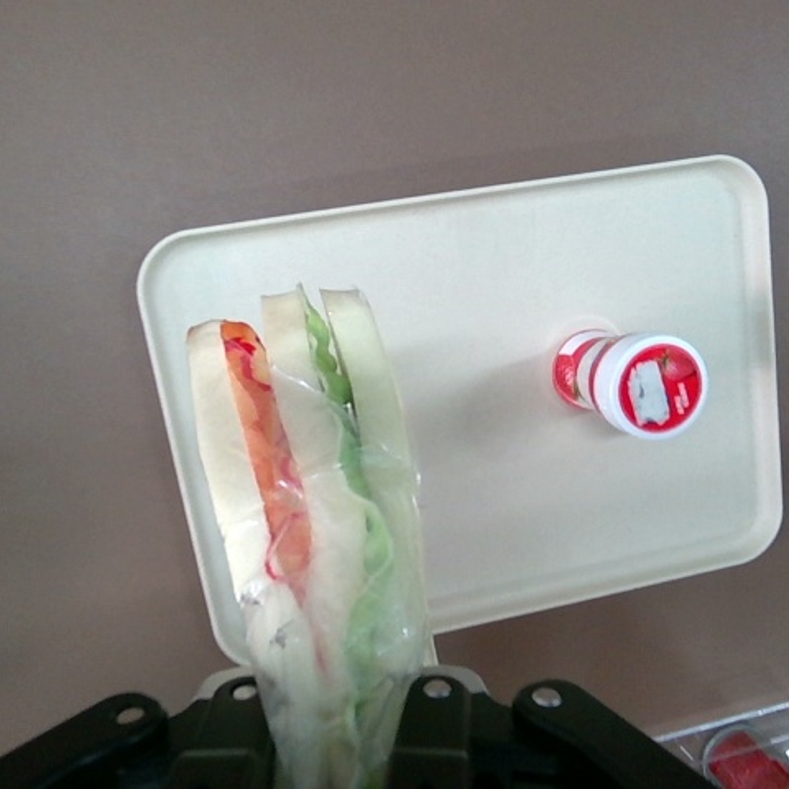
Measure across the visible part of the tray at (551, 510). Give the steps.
Actual size ≈ 27.0 cm
Opposite edges: (444, 194), (507, 617)
Size in pixels = √((507 − 444)² + (617 − 194)²) = 428 px
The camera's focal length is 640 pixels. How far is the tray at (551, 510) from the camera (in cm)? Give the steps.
Depth = focal length × actual size ÷ size in pixels = 640 × 27.0 ÷ 428 = 40.4 cm
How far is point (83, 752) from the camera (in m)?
0.097
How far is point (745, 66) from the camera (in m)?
0.387
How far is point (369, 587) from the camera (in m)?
0.124
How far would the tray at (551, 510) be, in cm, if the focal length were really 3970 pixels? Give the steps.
Depth = focal length × actual size ÷ size in pixels = 3970 × 27.0 ÷ 428 = 250.4 cm
